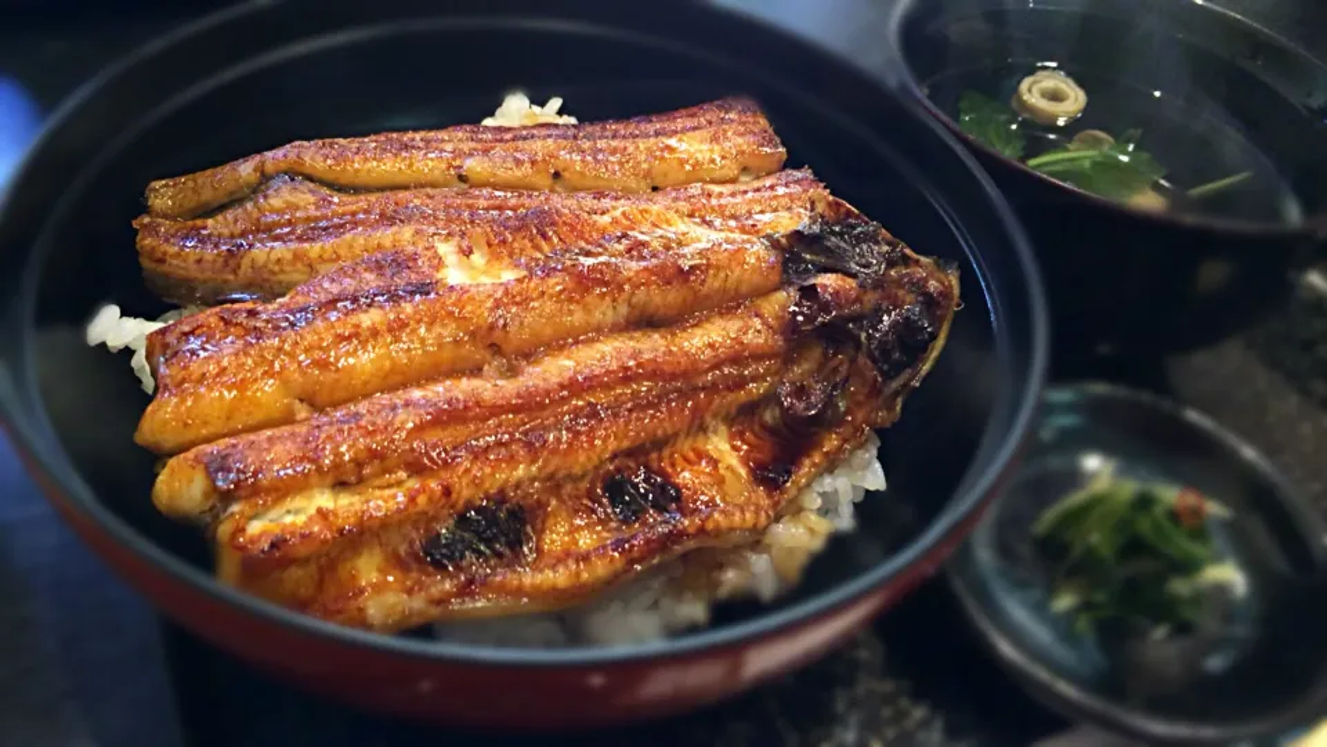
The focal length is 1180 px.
the surface at (1124, 505) ↔ the grilled eel fillet near (574, 444) distance: 109 mm.
real distance the surface at (295, 163) to the surface at (196, 280): 26 mm.
viewer distance to the surface at (295, 163): 201 mm.
